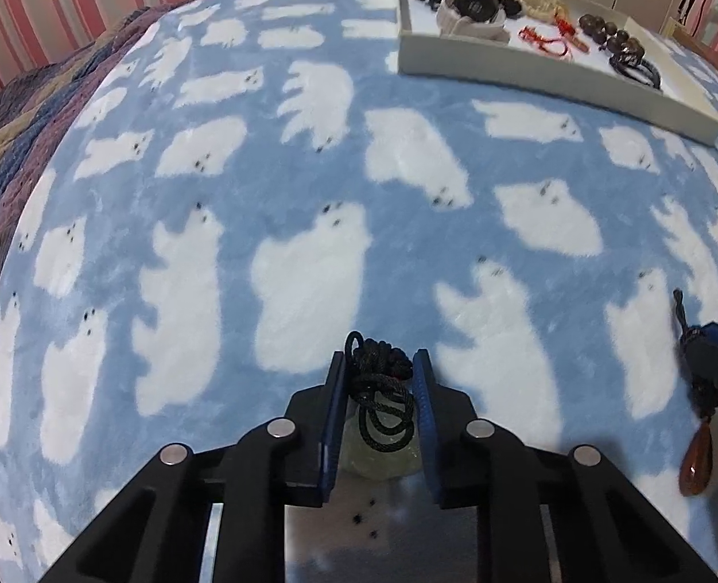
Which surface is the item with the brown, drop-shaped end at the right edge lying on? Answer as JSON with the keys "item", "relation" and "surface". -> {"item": "dark cord with a brown drop-shaped end", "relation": "on", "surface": "blue cloth with white bear shapes"}
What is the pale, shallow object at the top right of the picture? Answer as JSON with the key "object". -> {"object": "open box or tray"}
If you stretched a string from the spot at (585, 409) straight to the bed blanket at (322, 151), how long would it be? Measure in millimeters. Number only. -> 182
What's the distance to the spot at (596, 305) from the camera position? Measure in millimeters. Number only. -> 141
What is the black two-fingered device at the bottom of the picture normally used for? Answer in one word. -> Gripping
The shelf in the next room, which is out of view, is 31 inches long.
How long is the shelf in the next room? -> 31 inches
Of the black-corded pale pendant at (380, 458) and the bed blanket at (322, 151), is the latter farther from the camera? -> yes
